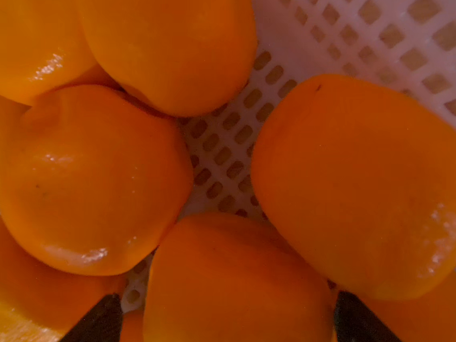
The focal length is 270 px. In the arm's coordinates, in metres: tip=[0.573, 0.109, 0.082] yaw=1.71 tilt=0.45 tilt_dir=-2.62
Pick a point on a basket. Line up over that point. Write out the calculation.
Basket: at (435, 46)
Going straight down, the gripper lands at: (230, 308)
Error right in the image ≈ 0.057 m
Error up in the image ≈ 0.080 m
Image right, in the arm's axes = (cos(yaw), sin(yaw)) = (cos(1.71), sin(1.71)) = (-0.139, 0.990)
Image up, in the arm's axes = (-sin(yaw), cos(yaw)) = (-0.990, -0.139)
Move = error right · image right + error up · image up = 0.057 · (-0.139, 0.990) + 0.080 · (-0.990, -0.139) = (-0.087, 0.045) m
Goal = tip + move = (0.573, 0.109) + (-0.087, 0.045) = (0.486, 0.154) m
Distance to move = √((-0.087)² + 0.045²) = 0.098 m
Already lined up (within 0.02 m)? 0.098 ≥ 0.02, so no
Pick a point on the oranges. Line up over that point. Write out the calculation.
Oranges: at (95, 179)
Going straight down, the gripper lands at: (230, 308)
Error right in the image ≈ -0.051 m
Error up in the image ≈ 0.042 m
Image right, in the arm's axes = (cos(yaw), sin(yaw)) = (cos(1.71), sin(1.71)) = (-0.139, 0.990)
Image up, in the arm's axes = (-sin(yaw), cos(yaw)) = (-0.990, -0.139)
Move = error right · image right + error up · image up = -0.051 · (-0.139, 0.990) + 0.042 · (-0.990, -0.139) = (-0.034, -0.056) m
Goal = tip + move = (0.573, 0.109) + (-0.034, -0.056) = (0.539, 0.053) m
Distance to move = √((-0.034)² + (-0.056)²) = 0.066 m
Already lined up (within 0.02 m)? 0.066 ≥ 0.02, so no
